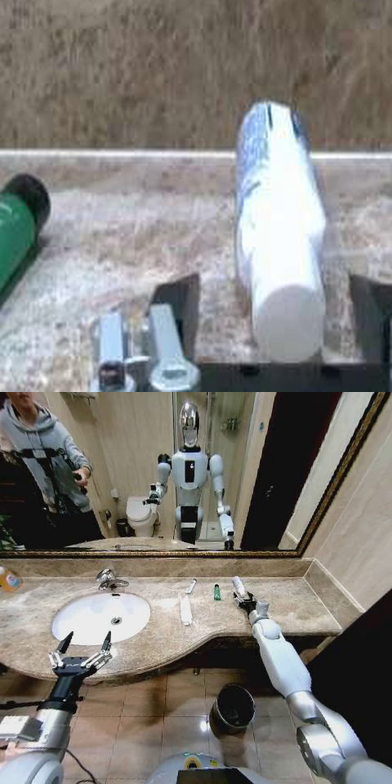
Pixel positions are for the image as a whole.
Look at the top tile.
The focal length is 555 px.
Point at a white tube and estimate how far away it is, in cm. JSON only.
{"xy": [273, 203], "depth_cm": 21.8}
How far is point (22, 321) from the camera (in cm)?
22.6
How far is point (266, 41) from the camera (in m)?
0.342
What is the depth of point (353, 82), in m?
0.342
